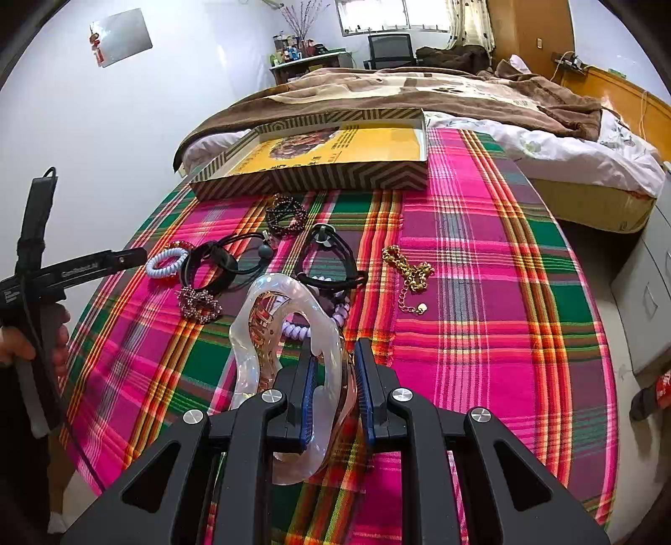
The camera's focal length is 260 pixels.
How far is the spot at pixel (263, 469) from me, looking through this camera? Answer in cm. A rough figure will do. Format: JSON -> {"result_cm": 5}
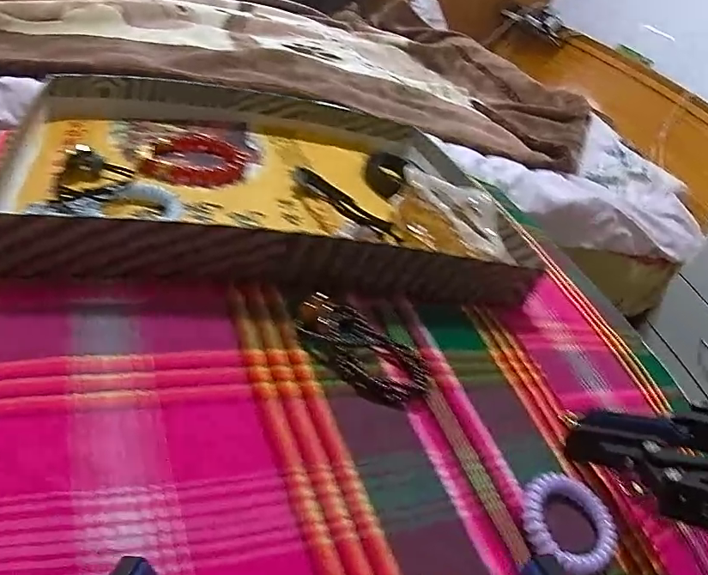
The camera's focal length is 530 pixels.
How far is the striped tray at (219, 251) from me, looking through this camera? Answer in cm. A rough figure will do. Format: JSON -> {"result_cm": 24}
